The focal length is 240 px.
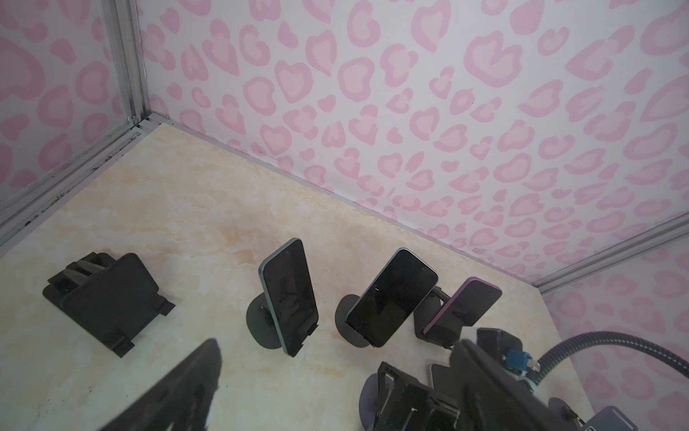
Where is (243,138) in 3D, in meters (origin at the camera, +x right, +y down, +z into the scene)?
(-0.216, -0.168, 0.565)

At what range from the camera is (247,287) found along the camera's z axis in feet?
1.295

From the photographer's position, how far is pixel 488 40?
1.281ft

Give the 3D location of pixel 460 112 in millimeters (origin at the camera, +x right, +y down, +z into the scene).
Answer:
(245, -187, 468)

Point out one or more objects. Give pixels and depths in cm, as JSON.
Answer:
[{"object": "round stand", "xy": [261, 328], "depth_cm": 36.7}, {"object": "black phone", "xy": [391, 295], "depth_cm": 36.1}, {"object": "marbled table", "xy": [187, 208], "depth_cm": 42.9}, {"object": "pale-edged phone", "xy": [289, 295], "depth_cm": 31.7}, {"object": "purple phone", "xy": [462, 302], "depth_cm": 41.7}]

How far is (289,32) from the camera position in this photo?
0.415m

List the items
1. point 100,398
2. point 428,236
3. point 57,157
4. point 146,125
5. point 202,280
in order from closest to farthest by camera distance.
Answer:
1. point 100,398
2. point 202,280
3. point 57,157
4. point 146,125
5. point 428,236

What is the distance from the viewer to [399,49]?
0.412 m

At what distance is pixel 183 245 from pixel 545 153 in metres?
0.712

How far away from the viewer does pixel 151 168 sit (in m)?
0.444

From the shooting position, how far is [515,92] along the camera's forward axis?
43.4cm

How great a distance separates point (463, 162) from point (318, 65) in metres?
0.361

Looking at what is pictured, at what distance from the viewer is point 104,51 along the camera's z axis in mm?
427

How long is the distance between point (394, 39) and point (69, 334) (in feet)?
1.943

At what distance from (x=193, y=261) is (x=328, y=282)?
23.1 cm

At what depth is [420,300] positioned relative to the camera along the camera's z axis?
355 mm

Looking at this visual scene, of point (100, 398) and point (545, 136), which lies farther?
point (545, 136)

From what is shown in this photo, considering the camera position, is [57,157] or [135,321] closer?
[135,321]
